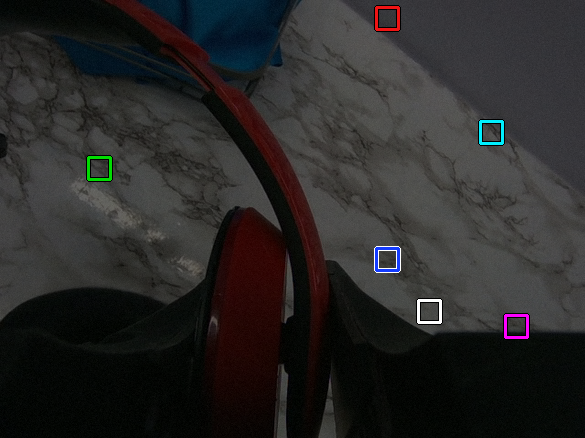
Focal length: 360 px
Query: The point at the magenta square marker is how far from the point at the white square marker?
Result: A straight line from the point at the white square marker to the point at the magenta square marker would be 11.3 centimeters long.
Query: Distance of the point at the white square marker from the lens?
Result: Measured from the camera, the point at the white square marker is 39.1 centimeters away.
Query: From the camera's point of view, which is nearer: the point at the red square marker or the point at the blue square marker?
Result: Between the point at the blue square marker and the point at the red square marker, the nearer to the camera turns out to be the point at the blue square marker.
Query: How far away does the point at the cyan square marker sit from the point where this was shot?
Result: The distance between the lens and the point at the cyan square marker is 46.7 centimeters.
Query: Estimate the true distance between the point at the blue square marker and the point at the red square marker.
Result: Taking depth into account, the point at the blue square marker and the point at the red square marker are 30.8 centimeters apart.
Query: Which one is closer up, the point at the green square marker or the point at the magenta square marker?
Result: Depth-wise, of the point at the green square marker and the point at the magenta square marker, the nearer is the point at the green square marker.
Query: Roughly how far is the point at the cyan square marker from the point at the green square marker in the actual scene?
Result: The segment joining the point at the cyan square marker and the point at the green square marker has a length of 46.9 centimeters.
